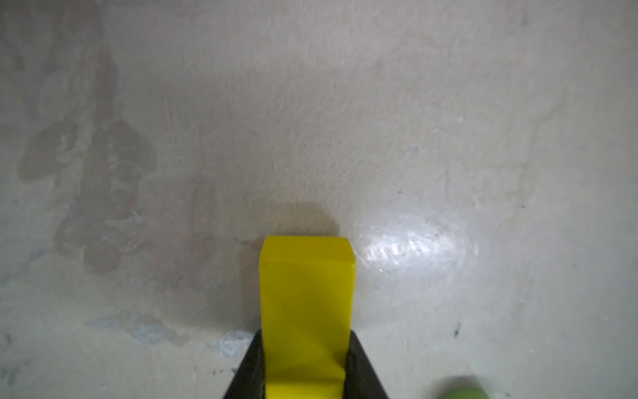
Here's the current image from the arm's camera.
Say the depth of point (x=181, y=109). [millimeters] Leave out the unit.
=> 72
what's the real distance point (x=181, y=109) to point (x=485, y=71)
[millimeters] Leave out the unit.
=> 98
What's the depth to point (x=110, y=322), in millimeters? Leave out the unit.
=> 95
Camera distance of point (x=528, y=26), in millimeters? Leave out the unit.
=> 72
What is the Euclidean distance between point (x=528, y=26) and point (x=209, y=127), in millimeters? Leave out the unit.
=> 103
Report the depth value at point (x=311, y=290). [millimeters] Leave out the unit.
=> 73
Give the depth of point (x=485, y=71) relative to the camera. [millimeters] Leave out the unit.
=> 75
